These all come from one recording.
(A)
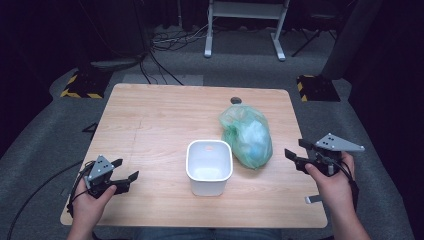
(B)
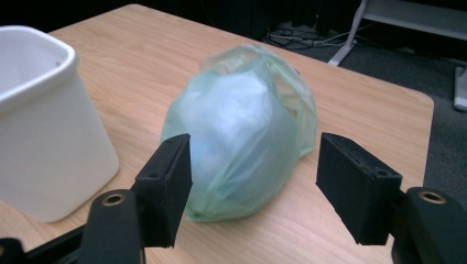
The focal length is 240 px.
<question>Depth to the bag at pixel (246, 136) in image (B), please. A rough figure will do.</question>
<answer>about 19 centimetres</answer>
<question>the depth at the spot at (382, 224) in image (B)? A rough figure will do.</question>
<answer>about 7 centimetres</answer>
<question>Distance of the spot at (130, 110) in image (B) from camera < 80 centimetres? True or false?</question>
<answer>true</answer>
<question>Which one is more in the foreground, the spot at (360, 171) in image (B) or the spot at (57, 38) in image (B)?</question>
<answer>the spot at (360, 171) in image (B)</answer>
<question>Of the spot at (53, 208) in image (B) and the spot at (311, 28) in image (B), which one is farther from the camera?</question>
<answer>the spot at (311, 28) in image (B)</answer>
